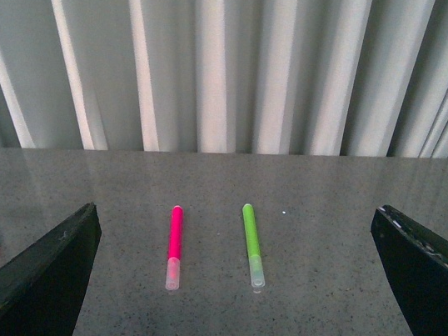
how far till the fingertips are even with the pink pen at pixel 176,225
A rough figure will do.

10 in forward.

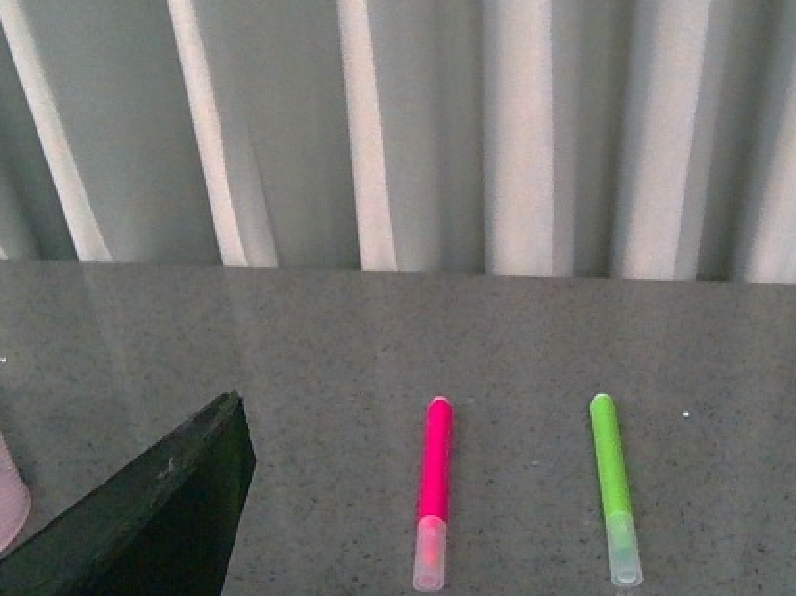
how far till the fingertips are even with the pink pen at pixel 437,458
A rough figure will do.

10 in forward.

